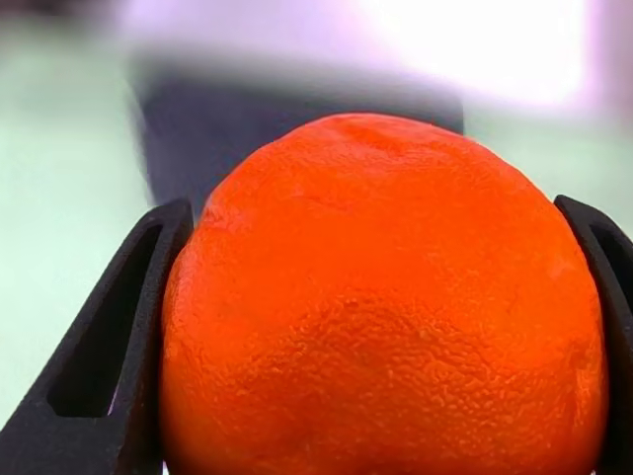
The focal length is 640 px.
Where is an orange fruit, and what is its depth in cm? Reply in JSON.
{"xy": [386, 374], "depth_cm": 7.7}
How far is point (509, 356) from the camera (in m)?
0.078
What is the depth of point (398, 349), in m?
0.077
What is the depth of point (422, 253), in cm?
8.1
